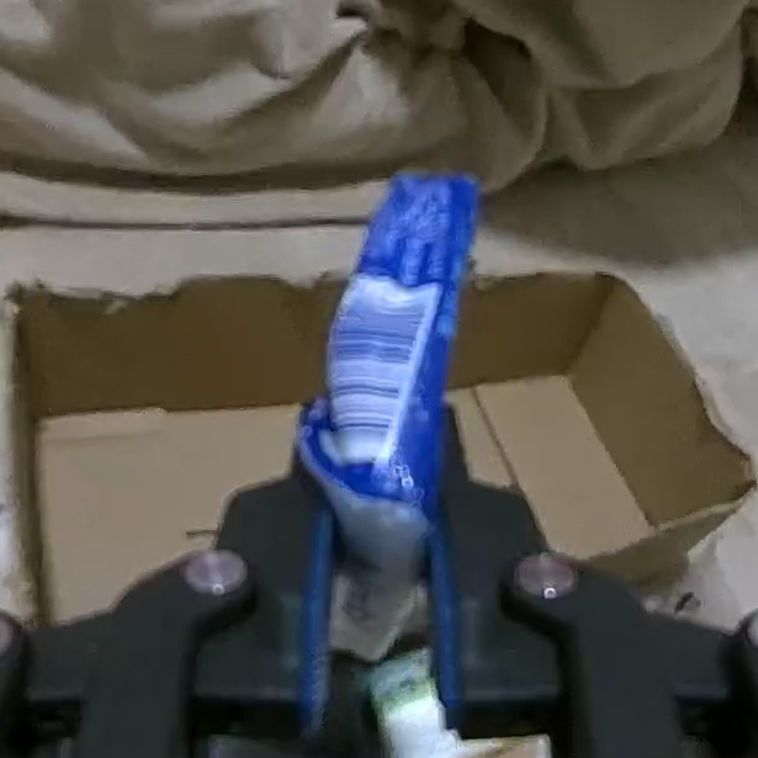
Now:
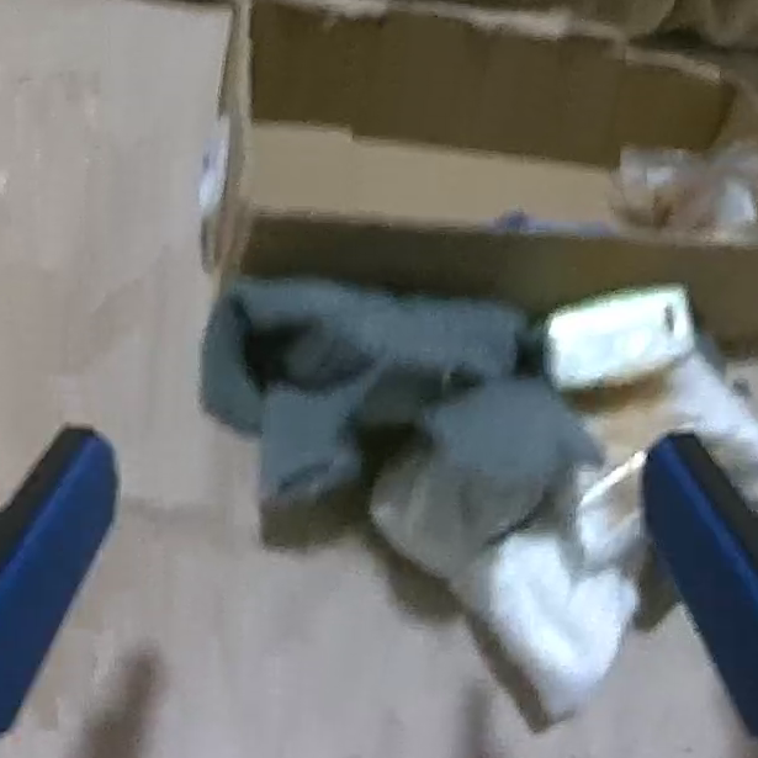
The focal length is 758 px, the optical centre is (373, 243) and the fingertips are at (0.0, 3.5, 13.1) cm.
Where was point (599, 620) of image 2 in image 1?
out of view
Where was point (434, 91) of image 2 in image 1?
[250, 357]
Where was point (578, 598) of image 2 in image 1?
out of view
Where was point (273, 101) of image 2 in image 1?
[67, 396]
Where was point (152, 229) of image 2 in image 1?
out of view
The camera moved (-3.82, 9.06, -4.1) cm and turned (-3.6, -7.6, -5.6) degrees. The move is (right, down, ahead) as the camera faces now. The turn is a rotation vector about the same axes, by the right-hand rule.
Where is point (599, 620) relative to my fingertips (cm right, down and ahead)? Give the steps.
Match in image 1: out of view, so can't triangulate
Estimated depth ≈ 18.5 cm
Right of the camera ≈ 6.3 cm
Down from the camera ≈ 10.5 cm
Offset = (right, down, depth) - fingertips = (6.3, 10.5, 18.5) - (0.0, 3.5, 13.1) = (6.3, 7.0, 5.4) cm
Would the fingertips close on that exact spot? no
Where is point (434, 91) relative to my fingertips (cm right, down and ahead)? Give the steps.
Match in image 1: (250, 357)
Lens distortion: small
Corrected for the turn = (250, 357) rotated by (3.6, 7.6, 5.6) degrees = (344, 300)
Disparity in y = 300 - 91 = 209 px
Pixels from centre = 300 - 243 = 57 px
Depth = (focal length · move down - pixels from centre · move ahead) / disparity = (758 · 9.06 - 57 · (-4.1)) / 209 = (6867.48 - (-233.7)) / 209 = 7101.18 / 209 = 34.0 cm
Right of the camera = (x - centre x) · depth / focal length = (434 - 373) · 34.0 / 758 = 2.7 cm
Down from the camera = (y - centre y) · depth / focal length = (91 - 243) · 34.0 / 758 = -6.8 cm
Offset = (right, down, depth) - fingertips = (2.7, -6.8, 34.0) - (0.0, 3.5, 13.1) = (2.7, -10.3, 20.9) cm
Would the fingertips close on that exact spot? no
